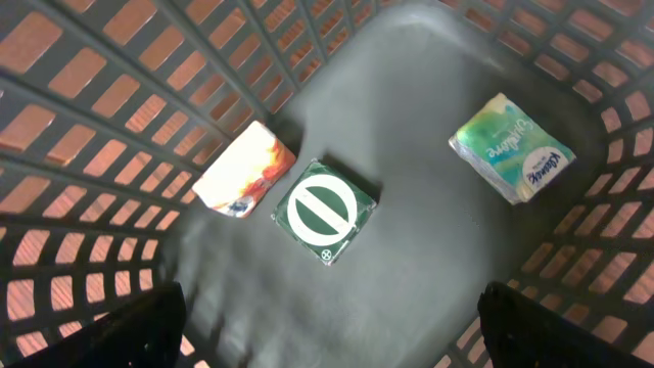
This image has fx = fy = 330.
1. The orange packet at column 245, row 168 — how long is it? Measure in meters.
0.073
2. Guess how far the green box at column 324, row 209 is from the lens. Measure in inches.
10.4
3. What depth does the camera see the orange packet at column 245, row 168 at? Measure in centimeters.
25.1
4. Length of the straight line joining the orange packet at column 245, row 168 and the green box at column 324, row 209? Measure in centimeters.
6.8
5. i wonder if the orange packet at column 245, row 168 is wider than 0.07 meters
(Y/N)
N
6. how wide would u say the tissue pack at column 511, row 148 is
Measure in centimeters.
7.3
